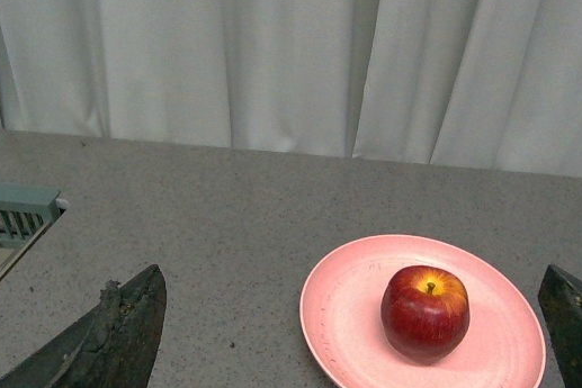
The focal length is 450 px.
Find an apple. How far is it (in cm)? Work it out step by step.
Pixel: (423, 308)
Opposite edges: (424, 265), (424, 362)
Size in the image = 362 - 265 = 97 px
True size ≈ 8.4 cm
Depth = focal length × true size / size in the image = 450 × 8.4 / 97 = 39.0 cm
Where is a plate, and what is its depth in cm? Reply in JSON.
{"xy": [489, 377], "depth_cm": 39.8}
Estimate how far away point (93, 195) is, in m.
0.618
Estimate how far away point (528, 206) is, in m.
0.655
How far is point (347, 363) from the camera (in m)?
0.400
